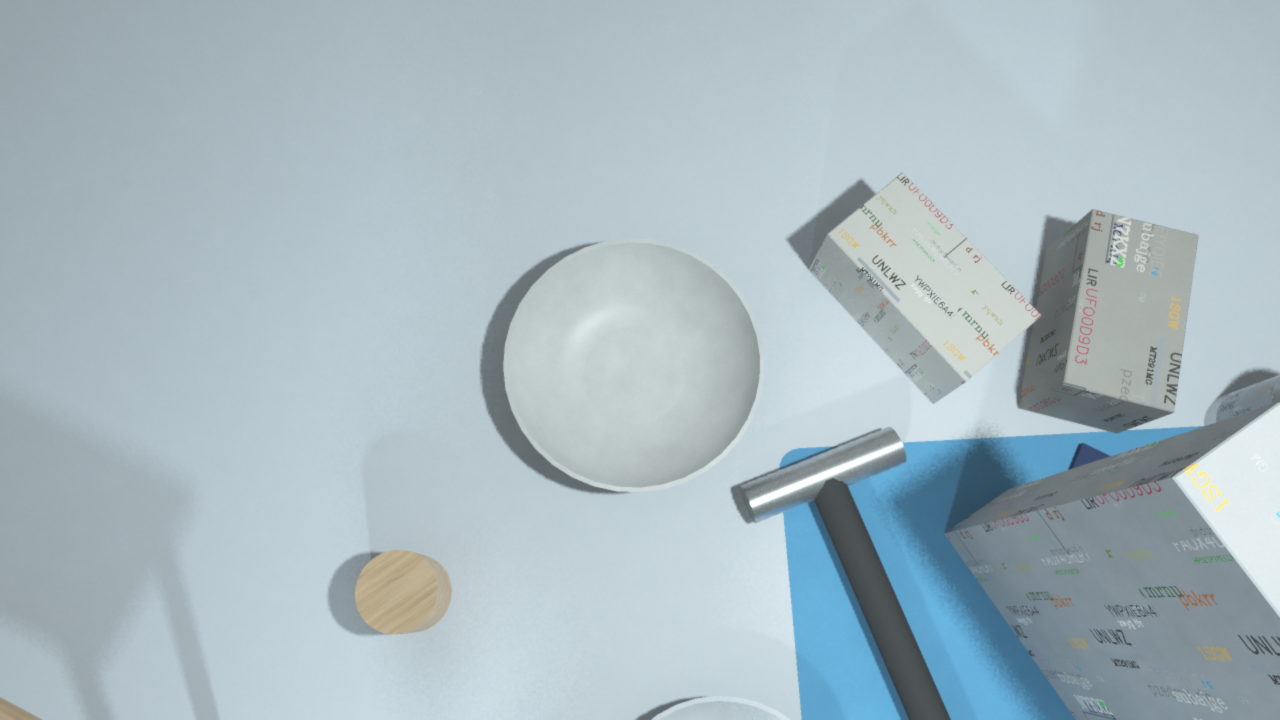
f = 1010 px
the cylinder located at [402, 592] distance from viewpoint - 62 centimetres
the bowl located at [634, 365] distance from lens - 71 centimetres
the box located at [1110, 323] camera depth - 64 centimetres
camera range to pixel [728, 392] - 69 centimetres
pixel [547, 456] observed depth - 65 centimetres
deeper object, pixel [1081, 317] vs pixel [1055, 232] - pixel [1055, 232]
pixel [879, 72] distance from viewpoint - 77 centimetres
